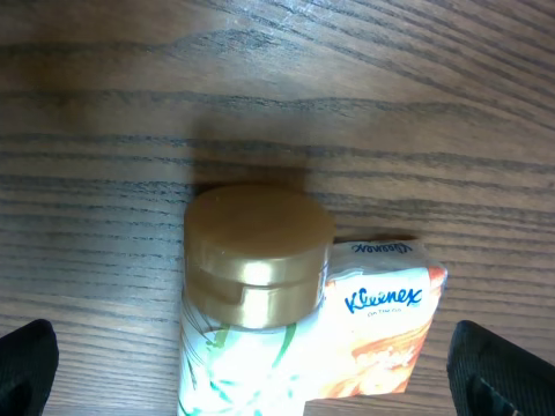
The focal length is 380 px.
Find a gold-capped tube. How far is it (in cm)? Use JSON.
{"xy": [256, 249], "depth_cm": 10.5}
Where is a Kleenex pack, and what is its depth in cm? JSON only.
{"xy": [377, 324], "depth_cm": 14.7}
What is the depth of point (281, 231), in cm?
11.3
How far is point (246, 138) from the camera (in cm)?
13.2
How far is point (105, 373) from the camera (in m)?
0.181
